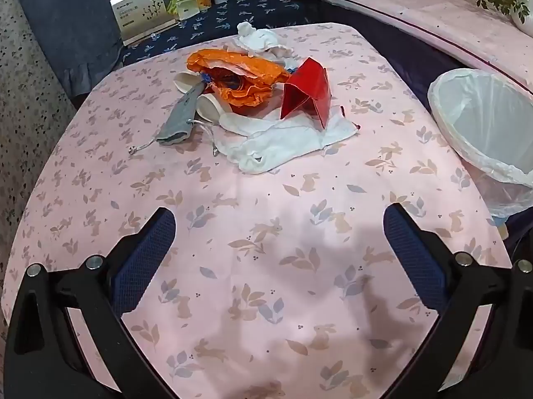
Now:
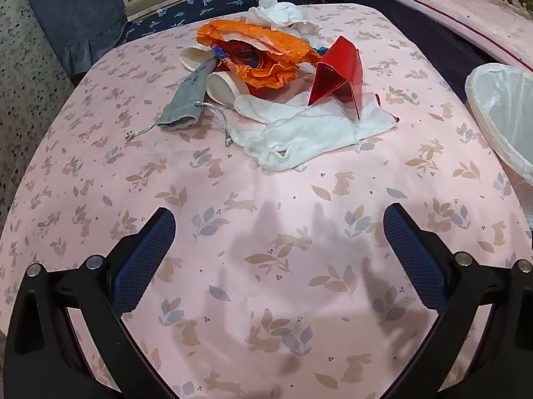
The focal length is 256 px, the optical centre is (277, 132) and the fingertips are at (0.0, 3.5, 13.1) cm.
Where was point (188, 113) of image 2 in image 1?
[182, 129]
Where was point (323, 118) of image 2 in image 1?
[292, 129]
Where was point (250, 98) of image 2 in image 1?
[232, 115]
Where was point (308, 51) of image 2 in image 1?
[280, 73]
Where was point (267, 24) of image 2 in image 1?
[245, 51]
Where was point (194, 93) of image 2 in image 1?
[186, 113]
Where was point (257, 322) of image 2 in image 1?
[238, 294]
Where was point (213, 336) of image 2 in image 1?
[203, 309]
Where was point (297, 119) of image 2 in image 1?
[271, 131]
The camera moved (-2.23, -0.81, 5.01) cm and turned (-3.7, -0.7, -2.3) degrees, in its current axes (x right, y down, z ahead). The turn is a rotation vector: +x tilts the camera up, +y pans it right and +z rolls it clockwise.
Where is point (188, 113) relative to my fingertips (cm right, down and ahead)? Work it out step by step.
Match in image 1: (182, 129)
Lens distortion: small
Corrected for the turn = (182, 129) rotated by (3.7, 0.7, 2.3) degrees = (186, 109)
Shift in y = 109 − 113 = -4 px, too small to triangulate
Depth ≈ 25.3 cm
Right of the camera ≈ -9.2 cm
Down from the camera ≈ -2.0 cm
Offset = (right, down, depth) − fingertips = (-9.2, -2.0, 25.3) − (0.0, 3.5, 13.1) = (-9.2, -5.5, 12.2) cm
Between the fingers? no
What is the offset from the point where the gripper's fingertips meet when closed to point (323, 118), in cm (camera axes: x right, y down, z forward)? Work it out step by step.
Match in image 1: (292, 129)
Lens distortion: small
Corrected for the turn = (292, 129) rotated by (3.7, 0.7, 2.3) degrees = (296, 113)
Shift in x = 296 − 323 = -27 px
Pixels from centre = 296 − 277 = 19 px
Depth = (focal length × move right − pixels from centre × move ahead) / shift = (256 × (-2.23) − 19 × 5.01) / (-27) = (-570.88 − 95.19) / (-27) = -666.07 / (-27) = 24.7 cm
Right of the camera = (x − centre x) × depth / focal length = (323 − 277) × 24.7 / 256 = 4.4 cm
Down from the camera = (y − centre y) × depth / focal length = (118 − 132) × 24.7 / 256 = -1.4 cm
Offset = (right, down, depth) − fingertips = (4.4, -1.4, 24.7) − (0.0, 3.5, 13.1) = (4.4, -4.9, 11.6) cm
Between the fingers? no
